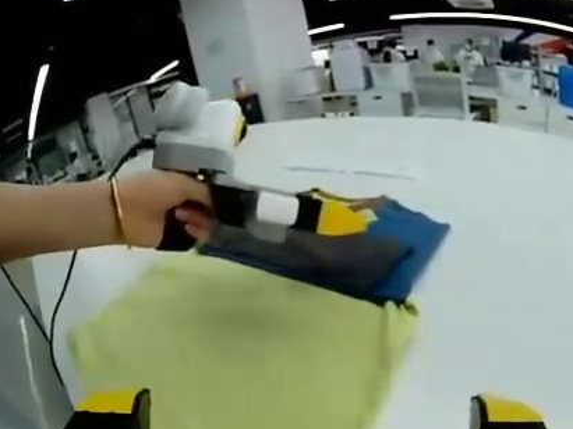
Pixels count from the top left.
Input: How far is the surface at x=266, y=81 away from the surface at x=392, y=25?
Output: 473 cm.
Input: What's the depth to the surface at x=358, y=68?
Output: 232 cm.
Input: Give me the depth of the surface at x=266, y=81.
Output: 286 cm.
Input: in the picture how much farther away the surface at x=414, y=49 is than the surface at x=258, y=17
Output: 289 cm.
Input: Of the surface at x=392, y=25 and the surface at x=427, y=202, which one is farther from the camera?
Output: The surface at x=392, y=25.
